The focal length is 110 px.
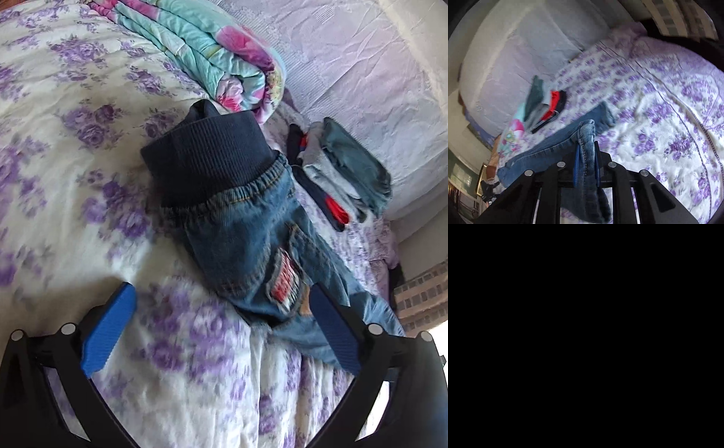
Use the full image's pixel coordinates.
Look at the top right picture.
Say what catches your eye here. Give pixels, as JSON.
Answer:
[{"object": "jeans", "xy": [551, 146]}]

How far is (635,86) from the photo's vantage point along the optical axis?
0.955 ft

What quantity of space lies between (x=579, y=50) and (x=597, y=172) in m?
0.66

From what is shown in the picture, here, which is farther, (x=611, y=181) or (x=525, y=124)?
(x=525, y=124)

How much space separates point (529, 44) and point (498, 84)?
0.46m

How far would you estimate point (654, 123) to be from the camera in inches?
7.21

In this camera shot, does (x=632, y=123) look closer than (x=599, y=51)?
Yes

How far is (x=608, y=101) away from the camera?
331 mm

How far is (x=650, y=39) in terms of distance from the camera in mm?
320

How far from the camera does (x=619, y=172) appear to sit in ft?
0.22

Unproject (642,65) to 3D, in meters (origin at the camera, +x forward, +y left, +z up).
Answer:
(0.330, -0.213, 0.196)

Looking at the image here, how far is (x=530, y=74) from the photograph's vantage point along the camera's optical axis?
0.67m

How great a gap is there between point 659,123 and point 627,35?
0.48 meters

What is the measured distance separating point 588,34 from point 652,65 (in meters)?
0.43

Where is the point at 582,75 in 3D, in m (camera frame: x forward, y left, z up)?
(0.542, 0.022, 0.223)

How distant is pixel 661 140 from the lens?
0.499 ft

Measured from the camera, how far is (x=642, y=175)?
0.198 ft

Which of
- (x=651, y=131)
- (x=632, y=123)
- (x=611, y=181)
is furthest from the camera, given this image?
(x=632, y=123)
